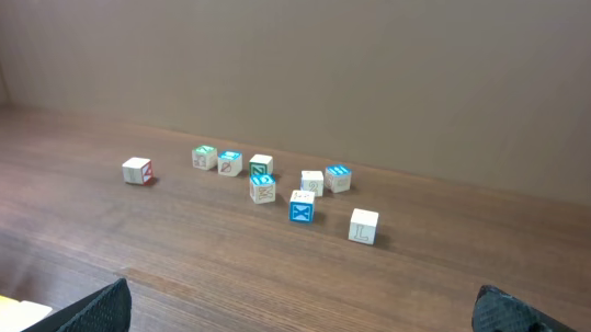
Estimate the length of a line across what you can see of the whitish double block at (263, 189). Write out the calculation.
True size ≈ 4.0 cm
Edge pixels: (263, 174), (263, 203)
Size in pixels = 203 − 174 = 29 px
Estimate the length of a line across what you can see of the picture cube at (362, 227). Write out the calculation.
True size ≈ 3.8 cm
Edge pixels: (360, 241), (366, 210)
Size in pixels = √((366 − 360)² + (241 − 210)²) = 32 px
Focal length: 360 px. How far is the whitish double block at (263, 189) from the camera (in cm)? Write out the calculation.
Depth = focal length × true size / size in pixels = 360 × 4.0 / 29 = 49.7 cm
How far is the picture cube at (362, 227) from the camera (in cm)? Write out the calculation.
Depth = focal length × true size / size in pixels = 360 × 3.8 / 32 = 42.8 cm
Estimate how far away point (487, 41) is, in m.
0.502
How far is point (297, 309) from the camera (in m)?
0.331
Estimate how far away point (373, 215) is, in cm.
43.5
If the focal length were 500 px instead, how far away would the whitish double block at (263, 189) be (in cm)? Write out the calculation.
Depth = focal length × true size / size in pixels = 500 × 4.0 / 29 = 69.0 cm
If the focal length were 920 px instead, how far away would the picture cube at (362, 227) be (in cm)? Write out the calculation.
Depth = focal length × true size / size in pixels = 920 × 3.8 / 32 = 109.2 cm
